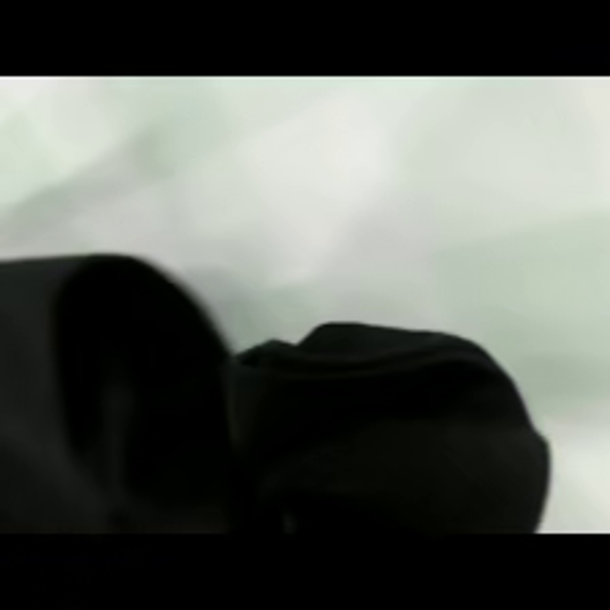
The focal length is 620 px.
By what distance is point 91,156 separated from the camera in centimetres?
23.7

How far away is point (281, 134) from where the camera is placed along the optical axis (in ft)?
0.605

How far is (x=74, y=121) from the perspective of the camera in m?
0.236

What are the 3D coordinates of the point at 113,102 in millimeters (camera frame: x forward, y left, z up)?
(221, 54, 84)

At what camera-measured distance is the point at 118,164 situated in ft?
0.755

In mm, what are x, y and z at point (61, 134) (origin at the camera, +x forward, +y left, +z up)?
(243, 79, 79)

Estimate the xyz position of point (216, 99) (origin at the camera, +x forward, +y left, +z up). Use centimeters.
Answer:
(19.4, 1.5, 7.5)

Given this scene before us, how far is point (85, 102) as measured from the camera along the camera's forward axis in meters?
0.229

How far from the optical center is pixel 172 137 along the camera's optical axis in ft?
0.689

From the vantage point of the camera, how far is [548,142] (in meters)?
0.144

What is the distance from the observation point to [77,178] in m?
0.246

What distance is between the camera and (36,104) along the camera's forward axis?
0.802 ft
